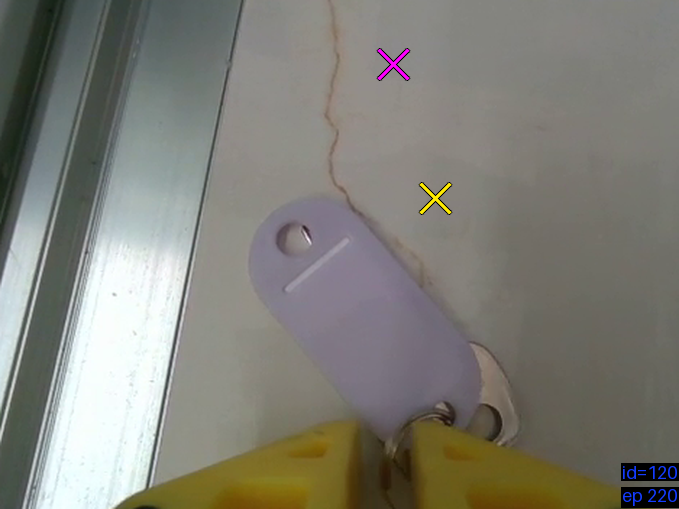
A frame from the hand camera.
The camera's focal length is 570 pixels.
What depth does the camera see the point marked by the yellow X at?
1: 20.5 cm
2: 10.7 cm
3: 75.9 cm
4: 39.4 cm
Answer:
2
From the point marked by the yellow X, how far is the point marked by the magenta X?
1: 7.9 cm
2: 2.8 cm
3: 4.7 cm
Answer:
2
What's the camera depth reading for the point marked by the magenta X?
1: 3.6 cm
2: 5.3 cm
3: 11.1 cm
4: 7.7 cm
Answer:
3
